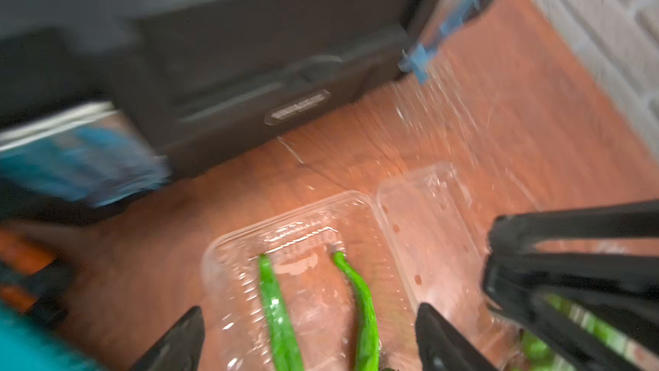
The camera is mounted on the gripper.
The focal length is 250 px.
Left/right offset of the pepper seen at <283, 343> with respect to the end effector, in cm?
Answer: left: 2.3
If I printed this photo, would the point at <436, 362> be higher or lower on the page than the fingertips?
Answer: lower
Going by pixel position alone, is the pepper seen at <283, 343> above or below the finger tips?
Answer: below
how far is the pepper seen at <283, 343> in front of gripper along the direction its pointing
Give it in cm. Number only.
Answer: 6.0
